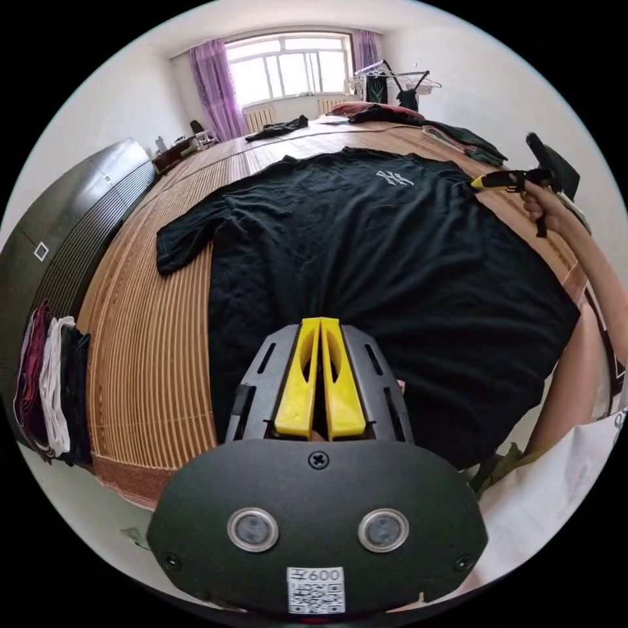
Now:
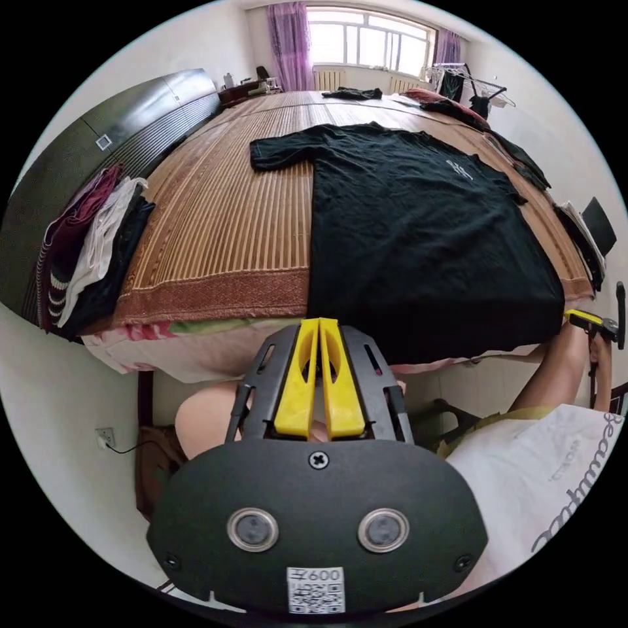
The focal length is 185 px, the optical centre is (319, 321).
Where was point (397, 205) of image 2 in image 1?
[322, 286]
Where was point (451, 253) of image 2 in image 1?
[418, 345]
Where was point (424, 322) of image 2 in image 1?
hidden
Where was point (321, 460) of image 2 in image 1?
on the gripper
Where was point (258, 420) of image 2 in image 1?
on the gripper
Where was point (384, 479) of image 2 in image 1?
on the gripper
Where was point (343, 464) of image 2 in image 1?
on the gripper
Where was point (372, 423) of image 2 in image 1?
on the gripper
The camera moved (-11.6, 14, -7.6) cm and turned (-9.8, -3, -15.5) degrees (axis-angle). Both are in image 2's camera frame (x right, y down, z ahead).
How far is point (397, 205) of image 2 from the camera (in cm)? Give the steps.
Same point in image 1: (322, 286)
Lens distortion: too large to triangulate
Depth by eye ≈ 29.1 cm
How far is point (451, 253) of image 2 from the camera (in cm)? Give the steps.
Same point in image 1: (418, 345)
Lens distortion: too large to triangulate
Depth by eye ≈ 25.8 cm
